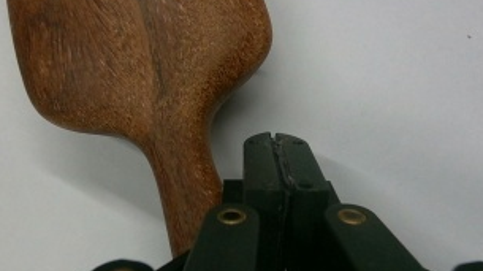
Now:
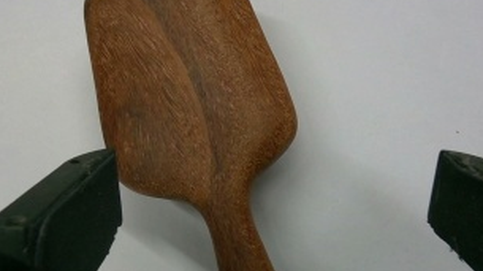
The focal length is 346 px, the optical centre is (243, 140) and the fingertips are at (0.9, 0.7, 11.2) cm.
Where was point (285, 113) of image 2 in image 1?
[256, 19]
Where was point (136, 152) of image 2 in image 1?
[56, 74]
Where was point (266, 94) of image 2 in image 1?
out of view
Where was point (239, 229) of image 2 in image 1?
[191, 170]
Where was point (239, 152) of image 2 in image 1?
[192, 70]
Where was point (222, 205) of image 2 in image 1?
[168, 139]
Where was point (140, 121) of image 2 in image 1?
[59, 31]
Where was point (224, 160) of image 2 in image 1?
[170, 81]
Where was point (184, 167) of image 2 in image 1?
[117, 90]
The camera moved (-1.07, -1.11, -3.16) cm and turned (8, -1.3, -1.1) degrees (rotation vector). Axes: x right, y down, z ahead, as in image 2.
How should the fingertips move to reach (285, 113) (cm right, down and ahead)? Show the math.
Same point in image 1: (256, 19)
Lens distortion: small
Corrected for the turn = (256, 19) rotated by (-8, 1.3, 1.1) degrees = (265, 71)
Parallax in y = 71 - 113 = -42 px
Pixels from centre = 71 - 140 = -69 px
Depth = (focal length × move down - pixels from centre × move ahead) / parallax = (346 × (-1.11) - (-69) × (-3.16)) / (-42) = (-384.06 - 218.04) / (-42) = -602.1 / (-42) = 14.3 cm
Right of the camera = (x - centre x) × depth / focal length = (285 - 243) × 14.3 / 346 = 1.7 cm
Down from the camera = (y - centre y) × depth / focal length = (113 - 140) × 14.3 / 346 = -1.1 cm
From the fingertips = (right, down, depth) - fingertips = (1.7, -1.1, 14.3) - (0.9, 0.7, 11.2) = (0.8, -1.8, 3.1) cm
Is that point where the fingertips would close? no
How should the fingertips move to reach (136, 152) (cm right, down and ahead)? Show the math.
Same point in image 1: (56, 74)
Lens distortion: small
Corrected for the turn = (56, 74) rotated by (-8, 1.3, 1.1) degrees = (70, 120)
Parallax in x = 70 - 136 = -66 px
Pixels from centre = 70 - 243 = -173 px
Depth = (focal length × move right - pixels from centre × move ahead) / parallax = (346 × (-1.07) - (-173) × (-3.16)) / (-66) = (-370.22 - 546.68) / (-66) = -916.9 / (-66) = 13.9 cm
Right of the camera = (x - centre x) × depth / focal length = (136 - 243) × 13.9 / 346 = -4.3 cm
Down from the camera = (y - centre y) × depth / focal length = (152 - 140) × 13.9 / 346 = 0.5 cm
From the fingertips = (right, down, depth) - fingertips = (-4.3, 0.5, 13.9) - (0.9, 0.7, 11.2) = (-5.2, -0.2, 2.7) cm
Is that point where the fingertips would close? no
